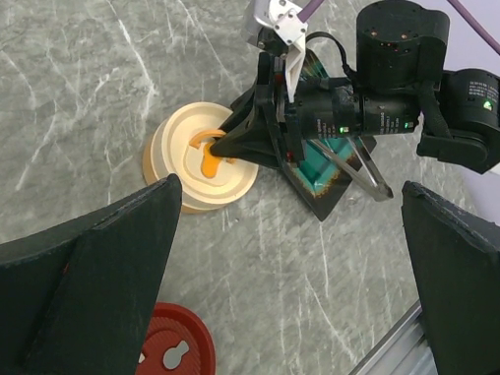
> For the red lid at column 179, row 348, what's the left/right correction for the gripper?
left by 4.2 in
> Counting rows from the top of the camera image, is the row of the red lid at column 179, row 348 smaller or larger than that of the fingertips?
larger
